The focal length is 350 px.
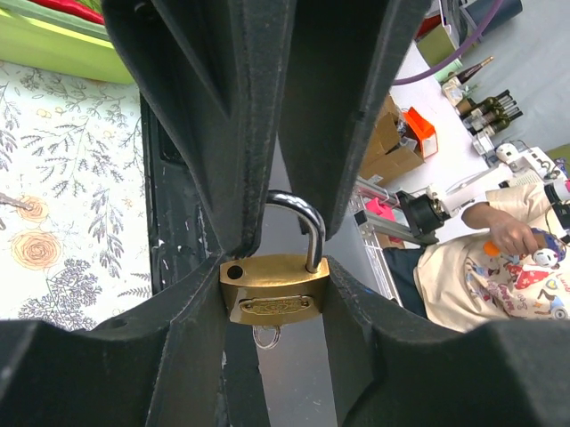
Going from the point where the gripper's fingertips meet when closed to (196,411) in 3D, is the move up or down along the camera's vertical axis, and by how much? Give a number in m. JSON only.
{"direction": "down", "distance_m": 0.023}

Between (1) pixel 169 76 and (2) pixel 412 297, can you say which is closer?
(1) pixel 169 76

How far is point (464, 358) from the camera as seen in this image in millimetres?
32

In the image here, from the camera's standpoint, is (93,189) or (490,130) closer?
(93,189)

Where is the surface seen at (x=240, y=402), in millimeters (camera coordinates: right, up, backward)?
(-42, -205, -383)

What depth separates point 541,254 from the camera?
0.783 m

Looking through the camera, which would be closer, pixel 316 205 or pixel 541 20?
pixel 316 205

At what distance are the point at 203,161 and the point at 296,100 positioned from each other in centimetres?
3.5

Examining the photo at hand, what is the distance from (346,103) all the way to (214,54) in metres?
0.036

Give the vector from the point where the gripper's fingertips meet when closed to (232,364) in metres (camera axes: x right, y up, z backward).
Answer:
(-0.050, -0.151, -0.249)

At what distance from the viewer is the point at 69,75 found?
1.392 ft

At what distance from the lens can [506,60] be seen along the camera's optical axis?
2.115 metres

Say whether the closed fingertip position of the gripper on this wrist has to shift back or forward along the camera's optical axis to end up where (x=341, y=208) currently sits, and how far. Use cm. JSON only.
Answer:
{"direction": "back", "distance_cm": 4.5}

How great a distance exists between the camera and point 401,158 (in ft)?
6.902

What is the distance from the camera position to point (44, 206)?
0.332 meters

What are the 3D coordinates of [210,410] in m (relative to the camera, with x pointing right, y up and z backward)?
(-0.016, -0.045, -0.080)

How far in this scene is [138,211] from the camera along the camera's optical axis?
1.330 feet

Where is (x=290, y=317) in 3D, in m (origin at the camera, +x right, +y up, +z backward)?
(0.005, -0.037, -0.127)

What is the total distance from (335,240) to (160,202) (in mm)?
385

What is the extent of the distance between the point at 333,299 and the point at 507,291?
92.4 cm

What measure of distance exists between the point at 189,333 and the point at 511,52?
269.2cm

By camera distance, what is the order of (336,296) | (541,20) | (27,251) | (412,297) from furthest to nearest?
(541,20) > (412,297) > (27,251) > (336,296)

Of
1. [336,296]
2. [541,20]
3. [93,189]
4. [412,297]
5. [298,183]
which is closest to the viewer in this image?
[336,296]

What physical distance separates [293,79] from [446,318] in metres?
0.990

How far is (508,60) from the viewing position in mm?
2112

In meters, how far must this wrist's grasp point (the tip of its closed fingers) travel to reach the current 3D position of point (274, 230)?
0.431

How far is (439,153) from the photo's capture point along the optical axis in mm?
2234
